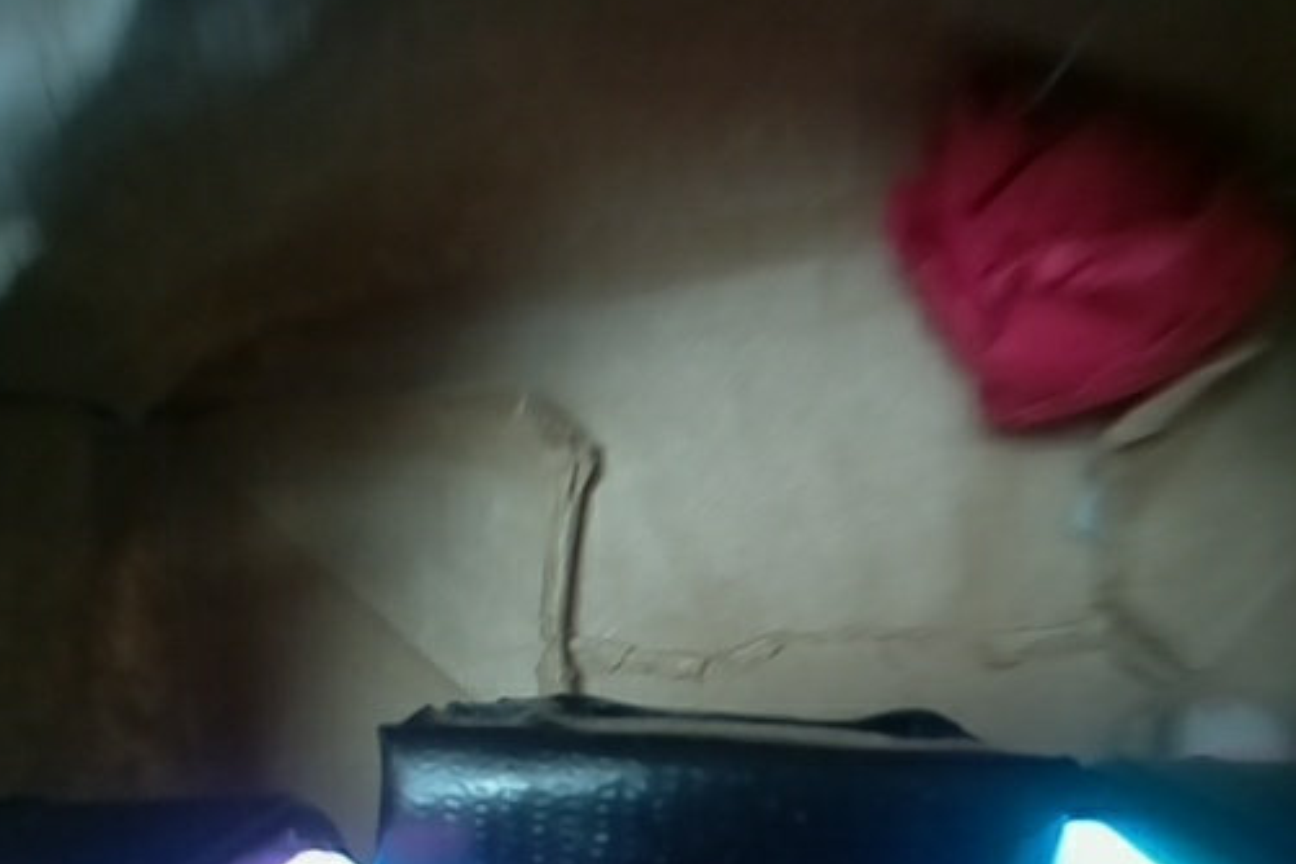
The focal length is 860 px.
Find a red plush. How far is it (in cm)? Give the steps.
Pixel: (1077, 265)
Endpoints: (1000, 93), (1168, 379)
Apparent span = √((1168 - 1000)² + (379 - 93)²) = 332 px
Physical span ≈ 5.1 cm
Depth = focal length · physical span / apparent span = 860 · 5.1 / 332 = 13.2 cm
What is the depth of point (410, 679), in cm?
18.2
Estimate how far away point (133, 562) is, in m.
0.191
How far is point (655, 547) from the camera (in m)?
0.174
